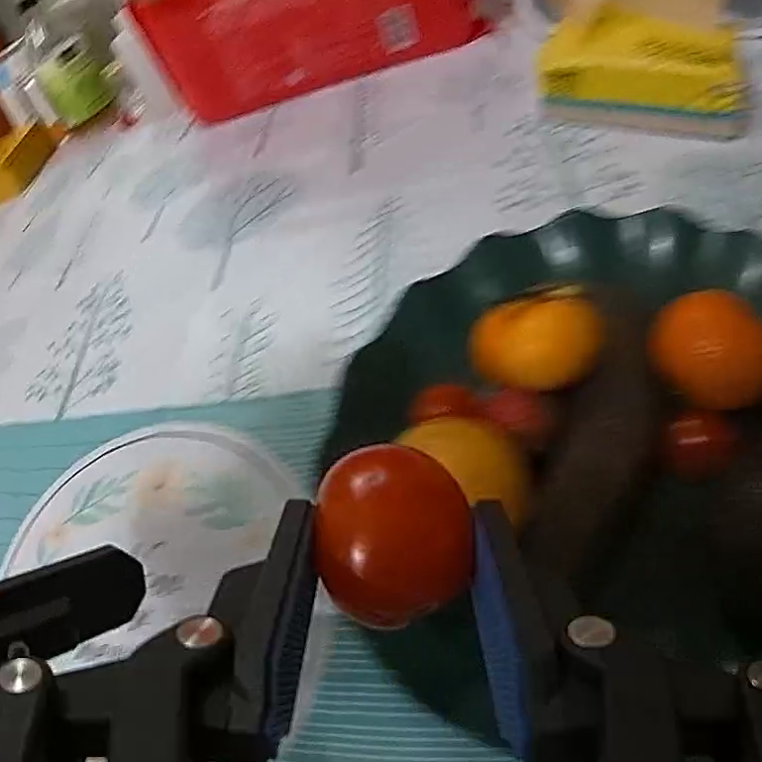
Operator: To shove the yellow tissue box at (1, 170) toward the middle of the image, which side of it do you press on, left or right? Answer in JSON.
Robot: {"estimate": "left"}
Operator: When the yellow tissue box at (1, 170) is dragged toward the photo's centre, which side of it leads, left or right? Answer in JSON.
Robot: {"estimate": "right"}
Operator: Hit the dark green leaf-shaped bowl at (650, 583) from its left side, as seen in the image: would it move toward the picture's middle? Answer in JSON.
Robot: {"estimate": "no"}
